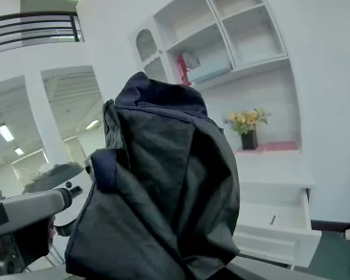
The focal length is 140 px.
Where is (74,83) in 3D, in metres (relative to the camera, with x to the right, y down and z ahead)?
(-1.723, -1.073, 2.272)

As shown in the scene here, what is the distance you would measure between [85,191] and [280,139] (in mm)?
1517

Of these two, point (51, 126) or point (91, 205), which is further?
point (51, 126)

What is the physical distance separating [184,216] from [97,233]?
4.3 centimetres

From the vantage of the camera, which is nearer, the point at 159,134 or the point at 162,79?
the point at 159,134

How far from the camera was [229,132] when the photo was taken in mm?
1136

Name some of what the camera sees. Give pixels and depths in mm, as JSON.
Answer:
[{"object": "umbrella", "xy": [162, 194], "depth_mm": 69}]

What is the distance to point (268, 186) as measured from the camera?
1.663ft

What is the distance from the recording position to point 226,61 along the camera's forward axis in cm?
76.1

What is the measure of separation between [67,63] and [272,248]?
8.695ft

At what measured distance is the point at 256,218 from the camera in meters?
0.481

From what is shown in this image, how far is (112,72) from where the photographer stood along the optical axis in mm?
1741

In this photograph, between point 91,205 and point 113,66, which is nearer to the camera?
point 91,205

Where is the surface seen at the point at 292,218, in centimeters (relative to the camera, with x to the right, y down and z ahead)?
(46.5, 26.7, 41.1)

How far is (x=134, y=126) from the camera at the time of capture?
3.10 inches

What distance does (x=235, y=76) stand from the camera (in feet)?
3.008

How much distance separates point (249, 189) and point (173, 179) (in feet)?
2.084

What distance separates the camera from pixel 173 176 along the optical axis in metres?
0.071
